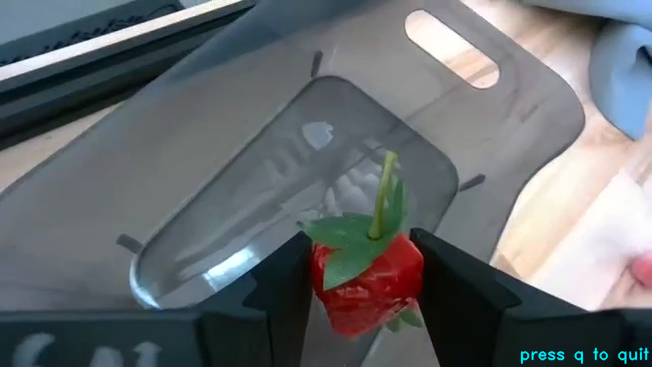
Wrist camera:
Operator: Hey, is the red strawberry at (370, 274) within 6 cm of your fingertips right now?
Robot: yep
